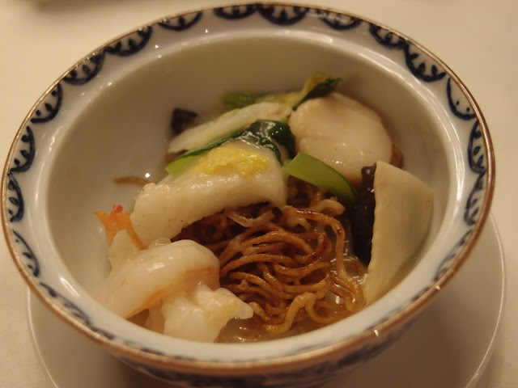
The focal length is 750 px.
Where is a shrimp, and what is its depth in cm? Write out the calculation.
Pixel: (154, 274)
Edge pixels: (101, 288), (216, 258)
Span in the image = √((216 - 101)² + (288 - 258)²) = 119 px
True span ≈ 3.0 cm
Depth = focal length · true span / span in the image = 750 · 3.0 / 119 = 18.9 cm
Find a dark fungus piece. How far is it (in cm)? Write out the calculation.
Pixel: (363, 216)
Edge pixels: (361, 260), (367, 166)
Span in the image = √((367 - 361)² + (260 - 166)²) = 94 px
True span ≈ 2.6 cm
Depth = focal length · true span / span in the image = 750 · 2.6 / 94 = 20.7 cm
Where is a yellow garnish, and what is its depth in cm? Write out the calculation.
Pixel: (232, 162)
Edge pixels: (199, 161), (269, 162)
Span in the image = √((269 - 199)² + (162 - 161)²) = 70 px
True span ≈ 2.0 cm
Depth = focal length · true span / span in the image = 750 · 2.0 / 70 = 21.4 cm
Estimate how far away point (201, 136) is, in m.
0.235
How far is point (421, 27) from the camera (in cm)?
31.2
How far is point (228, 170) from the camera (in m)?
0.210
